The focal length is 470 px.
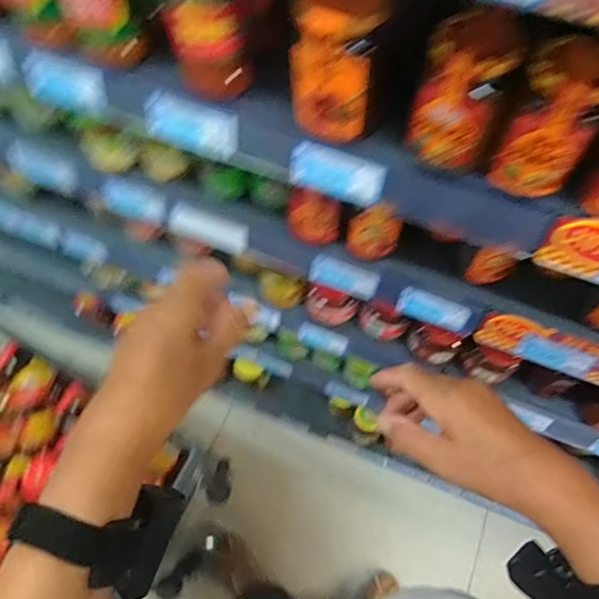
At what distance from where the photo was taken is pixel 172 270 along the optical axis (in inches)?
33.89

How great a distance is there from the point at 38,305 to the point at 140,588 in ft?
4.316

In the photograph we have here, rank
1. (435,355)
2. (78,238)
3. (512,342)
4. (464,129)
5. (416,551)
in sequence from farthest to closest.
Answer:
1. (416,551)
2. (78,238)
3. (435,355)
4. (512,342)
5. (464,129)

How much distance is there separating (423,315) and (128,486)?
39.7 centimetres

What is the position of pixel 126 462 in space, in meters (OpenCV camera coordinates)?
(-0.105, 0.100, 0.291)

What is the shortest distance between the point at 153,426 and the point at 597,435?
689 millimetres

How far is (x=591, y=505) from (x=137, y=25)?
1.783 feet

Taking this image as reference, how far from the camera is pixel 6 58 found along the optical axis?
1.679 feet

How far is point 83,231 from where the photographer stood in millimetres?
888

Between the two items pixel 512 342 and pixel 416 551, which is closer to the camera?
pixel 512 342

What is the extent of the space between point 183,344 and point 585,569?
304 millimetres

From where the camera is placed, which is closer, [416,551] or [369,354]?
[369,354]

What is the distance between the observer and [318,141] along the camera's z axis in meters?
0.427

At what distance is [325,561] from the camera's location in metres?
1.280

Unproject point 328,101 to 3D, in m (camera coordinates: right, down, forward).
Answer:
(0.024, -0.158, 0.384)

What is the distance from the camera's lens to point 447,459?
326 mm

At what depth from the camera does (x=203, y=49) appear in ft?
1.318

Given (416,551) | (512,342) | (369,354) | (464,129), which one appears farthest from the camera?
(416,551)

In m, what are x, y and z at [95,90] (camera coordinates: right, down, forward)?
(-0.201, -0.207, 0.495)

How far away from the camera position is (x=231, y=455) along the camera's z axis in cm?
136.3

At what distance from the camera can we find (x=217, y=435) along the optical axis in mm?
1377

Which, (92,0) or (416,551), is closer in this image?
(92,0)

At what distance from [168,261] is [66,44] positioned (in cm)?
42.4
